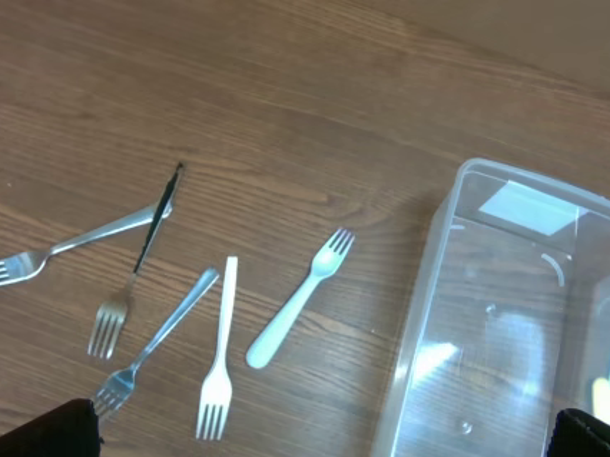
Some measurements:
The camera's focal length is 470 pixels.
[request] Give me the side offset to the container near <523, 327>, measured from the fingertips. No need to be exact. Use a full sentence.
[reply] Laterally, the container near <523, 327> lies away from the gripper tips by 20 cm right.
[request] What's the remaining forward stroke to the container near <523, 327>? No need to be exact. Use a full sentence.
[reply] The remaining forward travel before the fingers are even with the container near <523, 327> is 33 cm.
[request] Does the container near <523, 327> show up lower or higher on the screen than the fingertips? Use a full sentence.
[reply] In the photo, the container near <523, 327> appears higher than the fingertips.
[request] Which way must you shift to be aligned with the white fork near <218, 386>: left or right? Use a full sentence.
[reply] The white fork near <218, 386> is positioned to the gripper's left.
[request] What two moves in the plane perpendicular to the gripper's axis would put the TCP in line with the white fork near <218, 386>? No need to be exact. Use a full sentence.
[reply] To line the gripper up with the white fork near <218, 386> in its own frame, it should move 10 cm left and 22 cm down.
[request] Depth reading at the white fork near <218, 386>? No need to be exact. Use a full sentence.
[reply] The photo places the white fork near <218, 386> at a depth of 42 cm.
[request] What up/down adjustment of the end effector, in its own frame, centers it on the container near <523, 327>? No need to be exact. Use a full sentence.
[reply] The TCP, moving up or down in gripper coordinates to center on the container near <523, 327>, needs to go 20 cm down.
